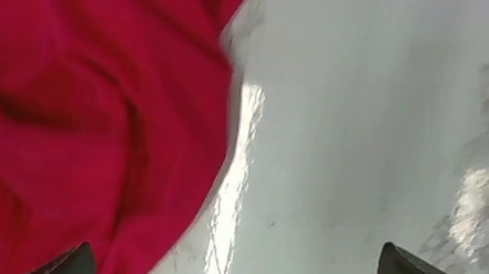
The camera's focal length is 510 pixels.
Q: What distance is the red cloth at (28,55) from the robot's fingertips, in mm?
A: About 201 mm
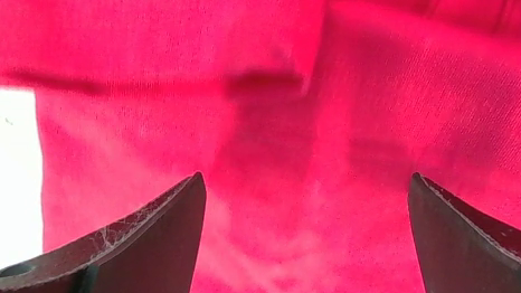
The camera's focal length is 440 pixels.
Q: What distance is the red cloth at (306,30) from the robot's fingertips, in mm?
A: About 53 mm
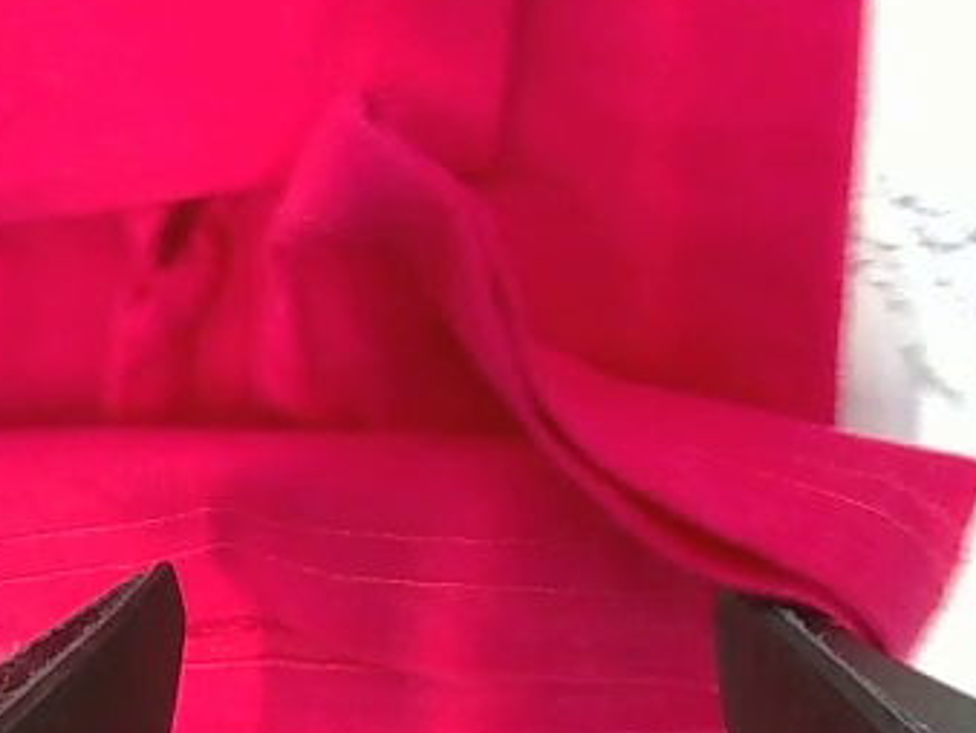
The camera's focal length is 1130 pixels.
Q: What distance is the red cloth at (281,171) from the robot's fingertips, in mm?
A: About 63 mm
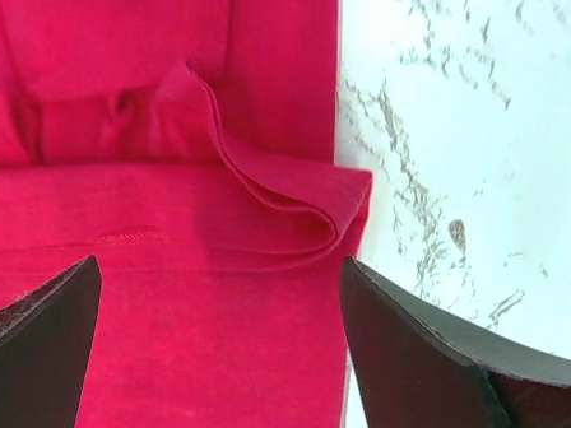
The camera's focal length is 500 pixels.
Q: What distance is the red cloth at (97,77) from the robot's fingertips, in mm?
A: About 125 mm
